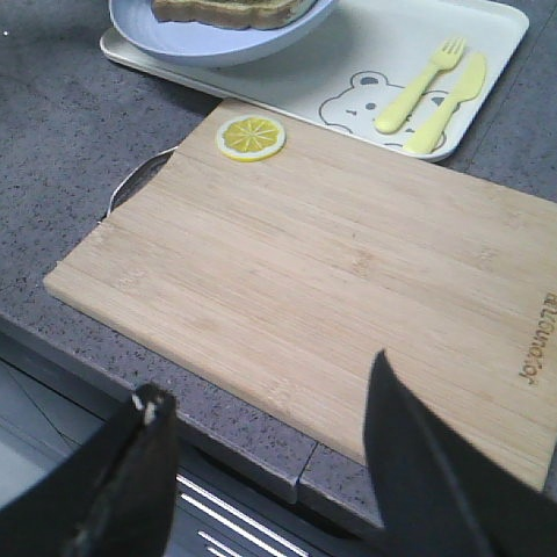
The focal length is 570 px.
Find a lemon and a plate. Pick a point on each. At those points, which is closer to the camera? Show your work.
Lemon: at (250, 138), depth ~ 47.2 cm
Plate: at (193, 43), depth ~ 53.4 cm
Compare the depths: 47.2 < 53.4
Closer: lemon
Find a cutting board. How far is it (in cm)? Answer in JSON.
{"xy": [270, 273], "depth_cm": 38.9}
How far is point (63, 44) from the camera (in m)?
0.611
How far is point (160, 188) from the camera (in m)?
0.446
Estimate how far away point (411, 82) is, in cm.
52.3
